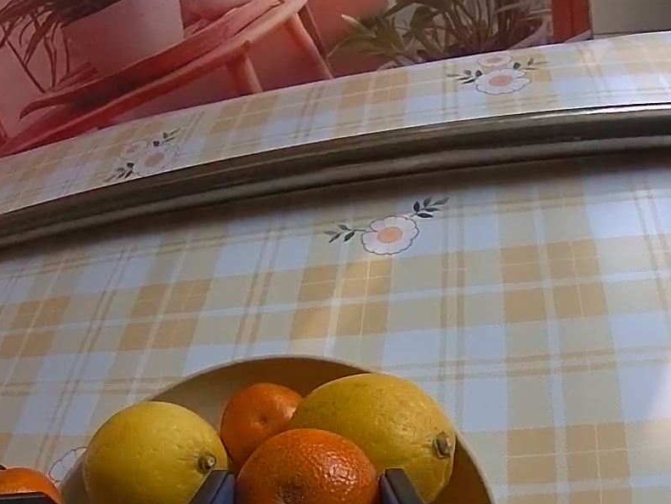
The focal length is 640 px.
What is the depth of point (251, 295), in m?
0.343
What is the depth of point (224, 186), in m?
0.384
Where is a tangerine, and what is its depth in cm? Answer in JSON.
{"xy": [309, 485], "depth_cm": 13.3}
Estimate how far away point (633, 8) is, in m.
1.137
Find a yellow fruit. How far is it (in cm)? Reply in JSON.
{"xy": [400, 427], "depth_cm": 20.0}
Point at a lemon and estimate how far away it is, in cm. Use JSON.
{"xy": [149, 455], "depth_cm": 22.8}
